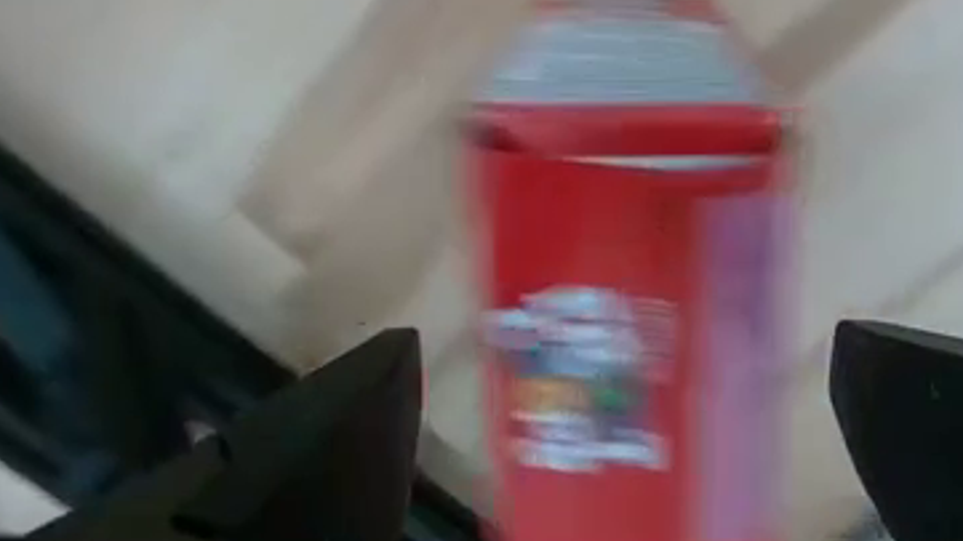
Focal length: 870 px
**Robot, is the red box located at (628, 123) under 0.6 inches from your finger tips? Yes or no?**
No.

